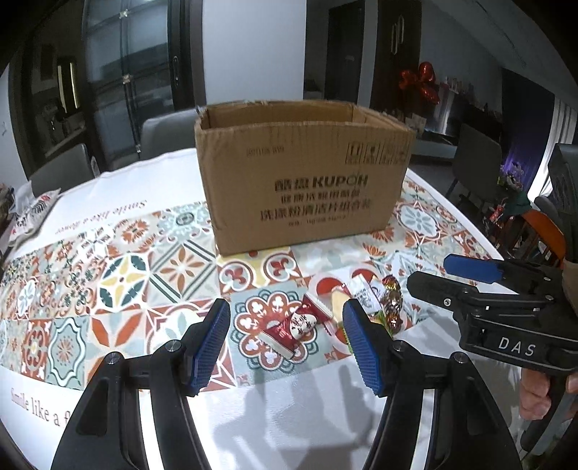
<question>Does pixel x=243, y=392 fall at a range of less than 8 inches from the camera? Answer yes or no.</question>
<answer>yes</answer>
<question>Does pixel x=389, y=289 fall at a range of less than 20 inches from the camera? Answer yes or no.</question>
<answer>yes</answer>
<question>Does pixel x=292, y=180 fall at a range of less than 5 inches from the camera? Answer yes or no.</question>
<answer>no</answer>
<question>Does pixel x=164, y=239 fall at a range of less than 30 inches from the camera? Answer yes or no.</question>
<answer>yes</answer>
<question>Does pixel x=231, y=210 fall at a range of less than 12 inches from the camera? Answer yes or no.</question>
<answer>yes</answer>
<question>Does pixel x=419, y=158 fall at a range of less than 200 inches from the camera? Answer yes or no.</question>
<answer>yes</answer>
